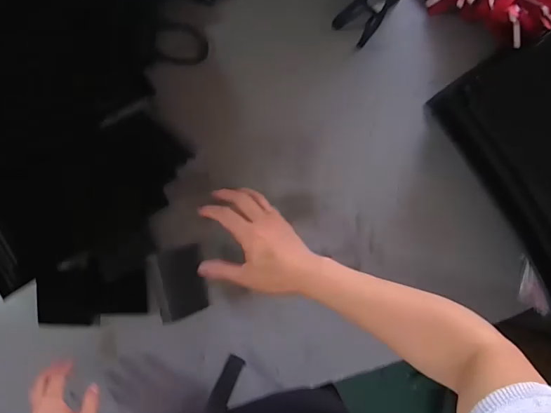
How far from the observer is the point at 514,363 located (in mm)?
339

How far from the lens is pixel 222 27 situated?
65.2 cm

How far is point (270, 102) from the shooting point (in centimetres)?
65.2

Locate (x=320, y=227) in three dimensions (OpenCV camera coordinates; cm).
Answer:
(6.4, 2.9, 62.1)

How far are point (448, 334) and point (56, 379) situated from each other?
1.378ft

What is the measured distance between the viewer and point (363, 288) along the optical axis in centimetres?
42.9

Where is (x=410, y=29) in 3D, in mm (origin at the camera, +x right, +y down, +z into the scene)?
(239, -308, 688)

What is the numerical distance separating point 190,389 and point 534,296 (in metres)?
0.572

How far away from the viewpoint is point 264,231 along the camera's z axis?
47.4 centimetres

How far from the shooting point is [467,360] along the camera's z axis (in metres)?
0.349

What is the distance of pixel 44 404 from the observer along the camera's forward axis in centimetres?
38.8

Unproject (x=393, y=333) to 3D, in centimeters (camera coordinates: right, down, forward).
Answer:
(11.5, 11.9, 39.5)

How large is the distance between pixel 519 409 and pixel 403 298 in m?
0.186

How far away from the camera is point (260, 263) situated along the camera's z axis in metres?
0.453

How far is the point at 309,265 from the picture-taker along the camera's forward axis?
1.464 ft
